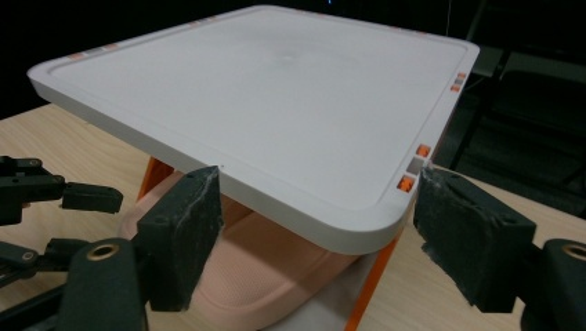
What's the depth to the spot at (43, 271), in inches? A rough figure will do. 8
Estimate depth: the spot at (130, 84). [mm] 185
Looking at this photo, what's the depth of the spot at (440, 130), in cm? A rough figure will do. 15
